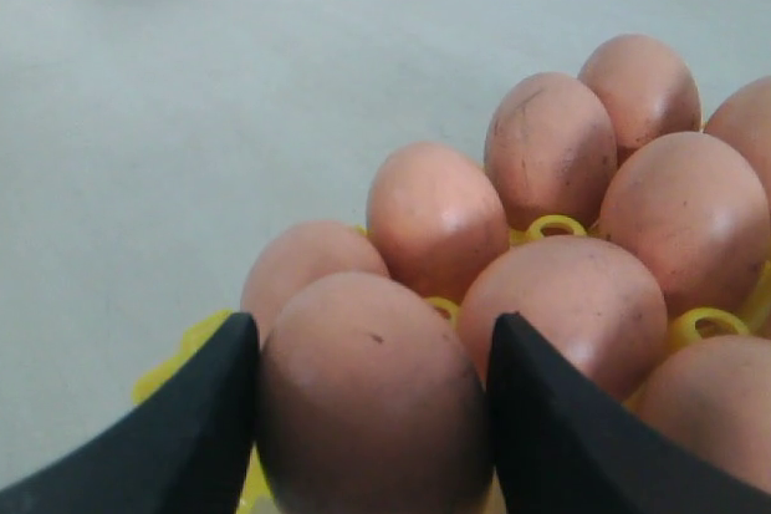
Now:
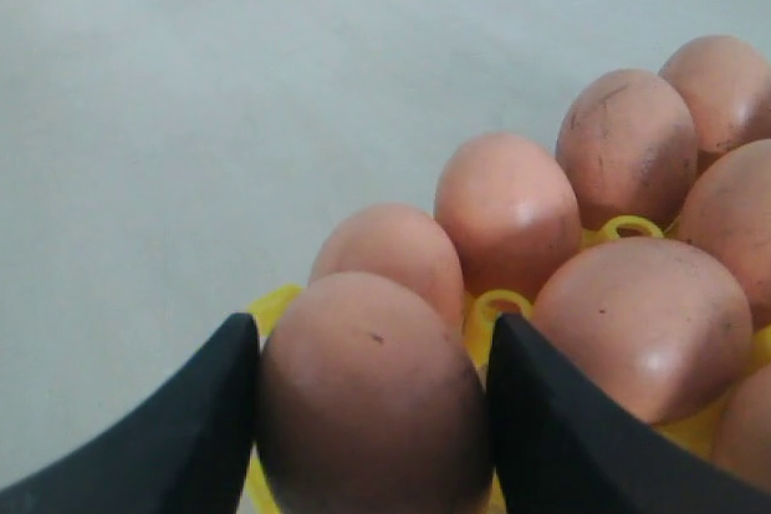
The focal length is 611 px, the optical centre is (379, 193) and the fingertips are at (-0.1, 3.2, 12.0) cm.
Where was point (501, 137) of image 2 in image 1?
[426, 146]
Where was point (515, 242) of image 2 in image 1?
[442, 249]
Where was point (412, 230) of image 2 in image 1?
[341, 244]
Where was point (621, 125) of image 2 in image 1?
[540, 128]
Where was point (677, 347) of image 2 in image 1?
[589, 341]
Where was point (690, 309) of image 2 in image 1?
[600, 304]
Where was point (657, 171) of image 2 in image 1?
[577, 169]
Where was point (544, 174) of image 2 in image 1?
[467, 181]
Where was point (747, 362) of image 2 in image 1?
[661, 350]
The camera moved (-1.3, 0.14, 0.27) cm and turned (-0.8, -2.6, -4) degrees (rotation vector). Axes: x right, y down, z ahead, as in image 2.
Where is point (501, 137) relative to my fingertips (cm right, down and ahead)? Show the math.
Same point in image 1: (426, 146)
Lens distortion: small
With the camera's turn undone = (426, 146) rotated by (0.8, 2.6, 4) degrees = (458, 142)
Shift in x = 458 − 501 = -43 px
Pixels from centre = 458 − 379 = 79 px
Depth = (focal length × move right − pixels from centre × move ahead) / shift = (611 × (-1.3) − 79 × 0.27) / (-43) = (-794.3 − 21.33) / (-43) = -815.63 / (-43) = 19.0 cm
Right of the camera = (x − centre x) × depth / focal length = (501 − 379) × 19.0 / 611 = 3.8 cm
Down from the camera = (y − centre y) × depth / focal length = (137 − 193) × 19.0 / 611 = -1.7 cm
Offset = (right, down, depth) − fingertips = (3.8, -1.7, 19.0) − (-0.1, 3.2, 12.0) = (3.9, -4.9, 7.0) cm
Between the fingers? no
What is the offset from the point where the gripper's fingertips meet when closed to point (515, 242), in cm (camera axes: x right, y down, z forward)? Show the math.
Same point in image 1: (442, 249)
Lens distortion: small
With the camera's turn undone = (442, 249) rotated by (0.8, 2.6, 4) degrees = (466, 246)
Shift in x = 466 − 515 = -49 px
Pixels from centre = 466 − 379 = 87 px
Depth = (focal length × move right − pixels from centre × move ahead) / shift = (611 × (-1.3) − 87 × 0.27) / (-49) = (-794.3 − 23.49) / (-49) = -817.79 / (-49) = 16.7 cm
Right of the camera = (x − centre x) × depth / focal length = (515 − 379) × 16.7 / 611 = 3.7 cm
Down from the camera = (y − centre y) × depth / focal length = (242 − 193) × 16.7 / 611 = 1.3 cm
Offset = (right, down, depth) − fingertips = (3.7, 1.3, 16.7) − (-0.1, 3.2, 12.0) = (3.8, -1.9, 4.7) cm
Between the fingers? no
